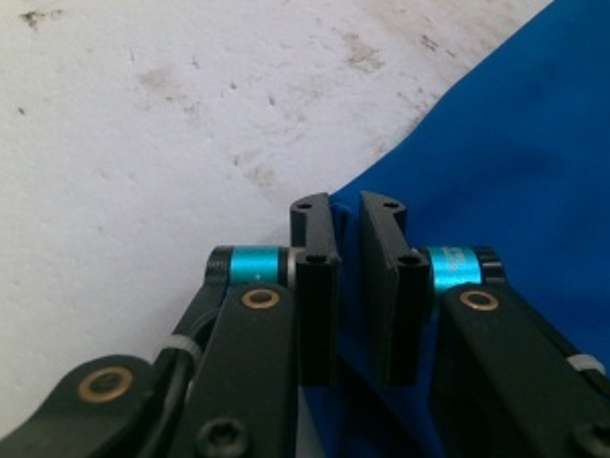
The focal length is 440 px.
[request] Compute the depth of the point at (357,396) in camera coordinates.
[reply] Approximately 9.0 cm.
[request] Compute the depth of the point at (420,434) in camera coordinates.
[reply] Approximately 8.6 cm.
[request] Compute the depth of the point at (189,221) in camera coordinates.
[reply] Approximately 12.0 cm.
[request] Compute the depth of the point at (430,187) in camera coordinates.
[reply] Approximately 13.5 cm.
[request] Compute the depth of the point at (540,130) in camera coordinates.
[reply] Approximately 16.3 cm.
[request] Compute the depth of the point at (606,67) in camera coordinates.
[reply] Approximately 18.0 cm.
